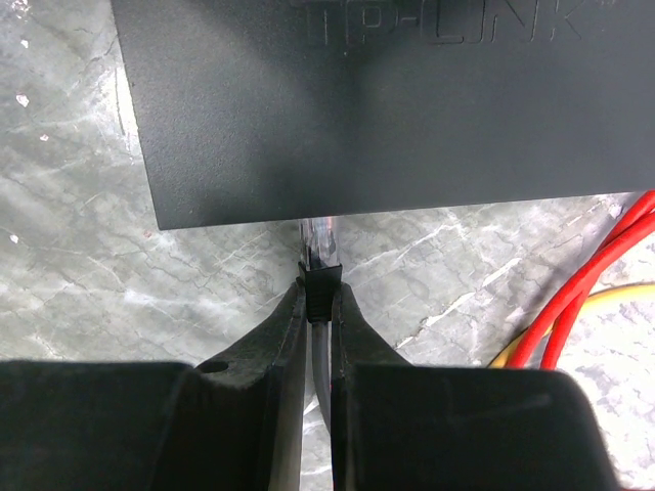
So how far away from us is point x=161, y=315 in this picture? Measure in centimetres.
~15 centimetres.
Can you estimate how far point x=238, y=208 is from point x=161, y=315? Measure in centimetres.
~6 centimetres.
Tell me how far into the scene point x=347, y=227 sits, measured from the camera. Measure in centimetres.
~14 centimetres.
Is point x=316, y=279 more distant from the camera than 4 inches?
Yes.
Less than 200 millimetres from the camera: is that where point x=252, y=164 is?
Yes.
